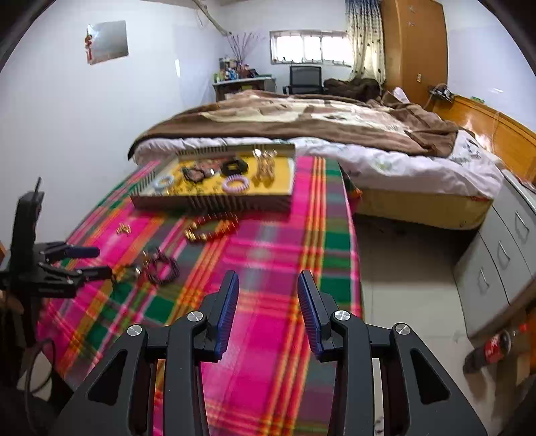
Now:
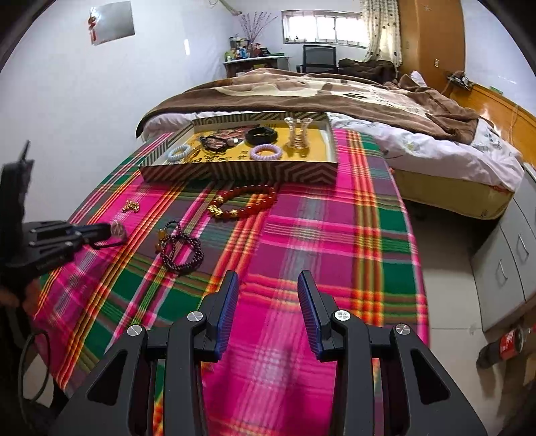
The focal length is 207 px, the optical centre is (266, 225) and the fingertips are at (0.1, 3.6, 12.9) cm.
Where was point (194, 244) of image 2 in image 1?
[172, 263]
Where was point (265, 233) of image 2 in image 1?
[227, 254]
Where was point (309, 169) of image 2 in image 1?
[268, 200]
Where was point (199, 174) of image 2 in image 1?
[179, 204]
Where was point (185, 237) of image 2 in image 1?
[165, 258]
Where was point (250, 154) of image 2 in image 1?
[222, 185]
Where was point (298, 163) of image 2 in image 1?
[257, 195]
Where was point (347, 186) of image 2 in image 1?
[301, 212]
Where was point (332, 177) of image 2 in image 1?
[287, 206]
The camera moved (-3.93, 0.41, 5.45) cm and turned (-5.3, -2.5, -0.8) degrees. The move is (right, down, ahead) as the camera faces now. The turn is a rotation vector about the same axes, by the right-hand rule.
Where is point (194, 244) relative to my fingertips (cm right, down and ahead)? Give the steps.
In image 1: (172, 263)
Lens distortion: too large to triangulate
Estimated depth ≈ 21.2 cm
Right of the camera ≈ -7.8 cm
Down from the camera ≈ 2.0 cm
Offset = (right, down, depth) - fingertips = (-7.8, 2.0, 21.2) - (0.1, 3.6, 12.9) = (-7.9, -1.6, 8.3) cm
Would closing now pinch that exact spot? no
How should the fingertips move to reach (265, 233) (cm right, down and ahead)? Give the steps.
In image 1: (227, 254)
Lens distortion: small
Without the rotation = (227, 254) rotated by (5.3, 2.5, 0.8) degrees = (236, 234)
Shift in x = 236 - 265 = -29 px
Pixels from centre = 236 - 266 = -30 px
Depth = (focal length × move right - pixels from centre × move ahead) / shift = (207 × (-3.93) - (-30) × 5.45) / (-29) = (-813.51 - (-163.5)) / (-29) = -650.01 / (-29) = 22.4 cm
Right of the camera = (x - centre x) × depth / focal length = (265 - 266) × 22.4 / 207 = -0.1 cm
Down from the camera = (y - centre y) × depth / focal length = (233 - 225) × 22.4 / 207 = 0.9 cm
Offset = (right, down, depth) - fingertips = (-0.1, 0.9, 22.4) - (0.1, 3.6, 12.9) = (-0.2, -2.7, 9.5) cm
Would closing now pinch that exact spot? no
